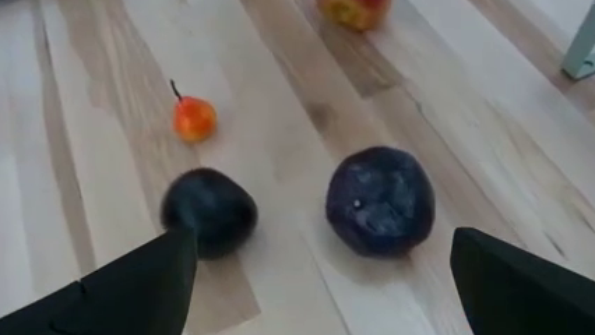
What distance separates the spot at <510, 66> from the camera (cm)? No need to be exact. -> ~36 cm
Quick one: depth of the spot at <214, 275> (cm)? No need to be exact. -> ~29 cm
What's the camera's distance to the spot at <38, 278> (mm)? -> ~297 mm
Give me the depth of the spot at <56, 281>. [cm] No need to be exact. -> ~30 cm
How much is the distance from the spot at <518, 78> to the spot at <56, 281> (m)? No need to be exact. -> ~0.36 m
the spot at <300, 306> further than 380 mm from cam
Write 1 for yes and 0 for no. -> 0
